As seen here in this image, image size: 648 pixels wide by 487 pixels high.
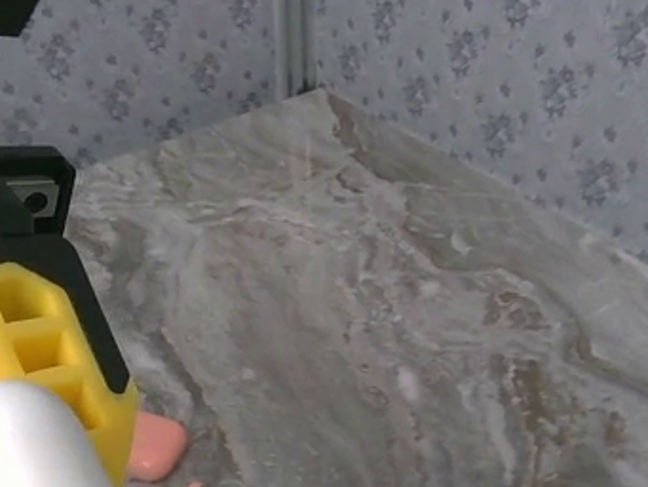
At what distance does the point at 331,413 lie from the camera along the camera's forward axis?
1.635 ft

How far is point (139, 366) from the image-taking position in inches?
21.03

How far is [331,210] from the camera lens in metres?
0.70

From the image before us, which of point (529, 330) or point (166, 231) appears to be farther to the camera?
point (166, 231)

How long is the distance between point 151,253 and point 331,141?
0.852ft

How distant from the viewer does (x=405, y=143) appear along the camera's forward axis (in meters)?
0.81

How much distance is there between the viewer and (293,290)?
0.61 meters

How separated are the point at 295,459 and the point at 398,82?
50.2 cm

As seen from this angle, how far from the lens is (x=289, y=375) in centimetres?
52.7

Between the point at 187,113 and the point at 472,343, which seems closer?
the point at 472,343

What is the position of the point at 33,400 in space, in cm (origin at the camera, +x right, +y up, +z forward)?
(-4.3, -2.3, 10.7)

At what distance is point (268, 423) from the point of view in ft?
1.61

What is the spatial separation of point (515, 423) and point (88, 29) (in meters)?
0.58

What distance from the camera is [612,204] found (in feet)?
2.21

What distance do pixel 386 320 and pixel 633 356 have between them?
0.592 ft

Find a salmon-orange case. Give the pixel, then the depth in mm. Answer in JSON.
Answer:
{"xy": [154, 446], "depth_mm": 451}

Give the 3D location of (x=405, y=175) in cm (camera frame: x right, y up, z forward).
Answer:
(8.0, 6.6, 75.5)

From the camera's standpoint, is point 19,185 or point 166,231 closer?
point 19,185
